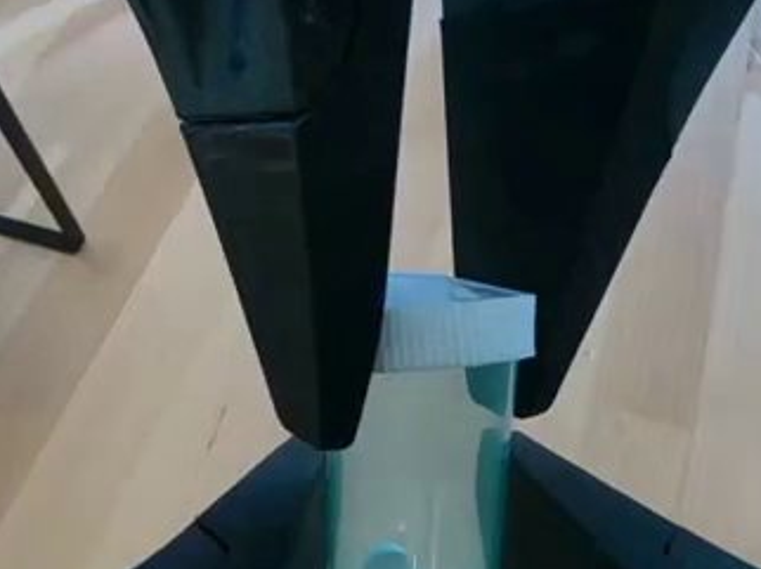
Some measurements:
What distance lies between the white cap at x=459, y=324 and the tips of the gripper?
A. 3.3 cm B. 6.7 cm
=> A
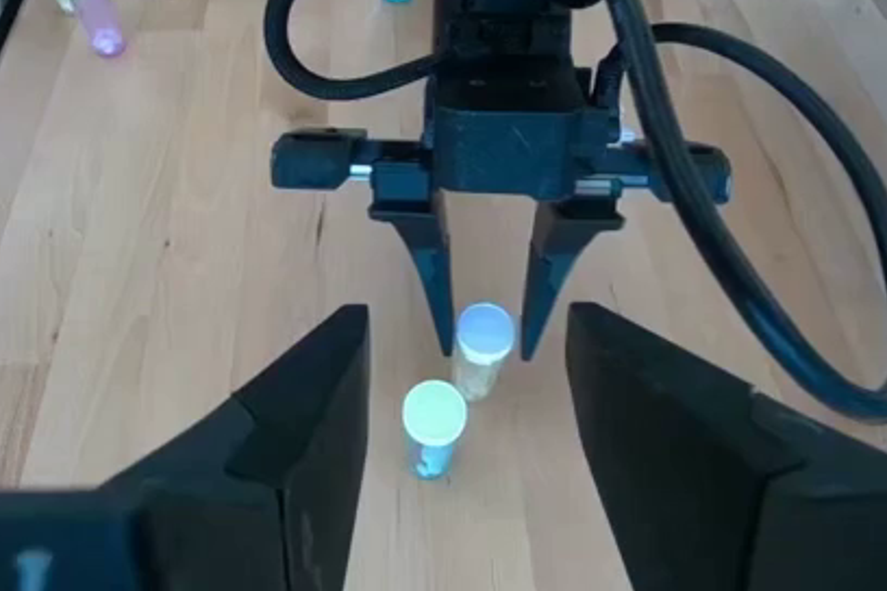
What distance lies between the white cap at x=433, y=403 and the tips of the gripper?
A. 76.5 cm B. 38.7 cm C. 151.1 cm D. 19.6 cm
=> D
